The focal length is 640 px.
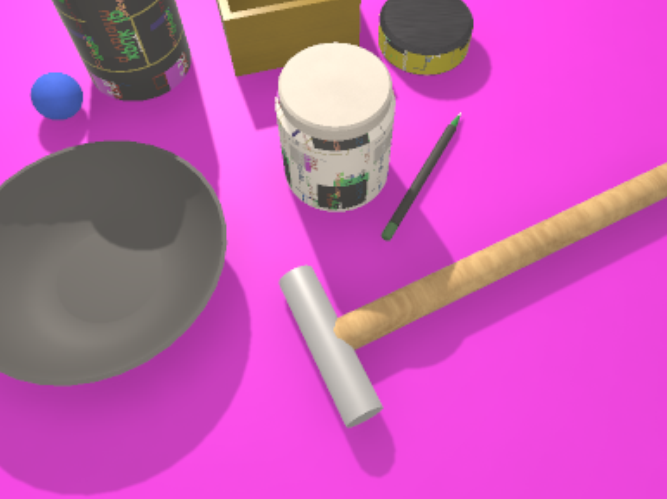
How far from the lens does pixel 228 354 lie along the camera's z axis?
1.516 feet

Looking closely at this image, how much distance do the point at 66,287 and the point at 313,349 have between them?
18.9 centimetres

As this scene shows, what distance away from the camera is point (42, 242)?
0.492 metres

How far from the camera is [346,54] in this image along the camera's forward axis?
1.441 ft

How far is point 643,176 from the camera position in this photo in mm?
493

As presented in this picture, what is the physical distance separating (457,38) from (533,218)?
0.171 metres

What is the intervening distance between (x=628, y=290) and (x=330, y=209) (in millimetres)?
232

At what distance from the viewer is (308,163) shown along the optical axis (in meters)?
0.450

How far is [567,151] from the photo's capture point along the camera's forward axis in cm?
53.3

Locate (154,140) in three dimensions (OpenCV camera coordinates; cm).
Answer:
(-15.0, -9.2, 54.2)

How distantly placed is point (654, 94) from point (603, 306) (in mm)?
220

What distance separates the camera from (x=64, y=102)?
0.526m

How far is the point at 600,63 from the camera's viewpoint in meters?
0.575

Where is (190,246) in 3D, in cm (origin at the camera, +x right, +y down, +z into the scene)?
(-10.6, -0.3, 48.6)

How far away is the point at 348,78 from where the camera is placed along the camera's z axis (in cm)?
43.0

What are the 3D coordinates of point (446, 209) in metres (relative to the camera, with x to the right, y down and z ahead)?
(0.090, -0.032, 0.510)

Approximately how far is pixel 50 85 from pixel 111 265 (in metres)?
0.160
